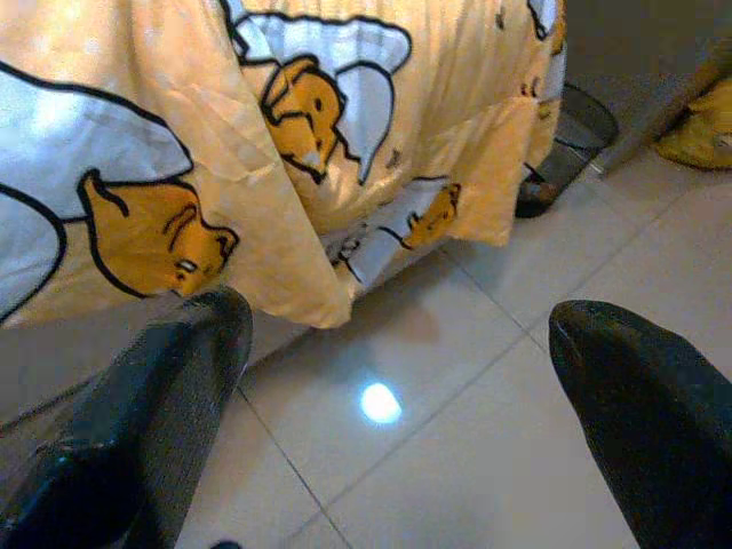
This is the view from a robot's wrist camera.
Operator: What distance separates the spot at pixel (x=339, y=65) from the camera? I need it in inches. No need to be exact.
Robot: ~16 inches
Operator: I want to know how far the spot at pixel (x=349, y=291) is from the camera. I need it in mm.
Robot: ~617 millimeters
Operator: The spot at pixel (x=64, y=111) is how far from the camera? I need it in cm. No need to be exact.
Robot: ~29 centimeters
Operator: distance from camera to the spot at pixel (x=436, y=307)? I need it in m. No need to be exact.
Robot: ~0.92 meters
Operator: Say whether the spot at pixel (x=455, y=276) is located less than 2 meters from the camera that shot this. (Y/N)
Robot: Y
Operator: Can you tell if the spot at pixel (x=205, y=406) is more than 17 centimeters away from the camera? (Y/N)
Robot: N
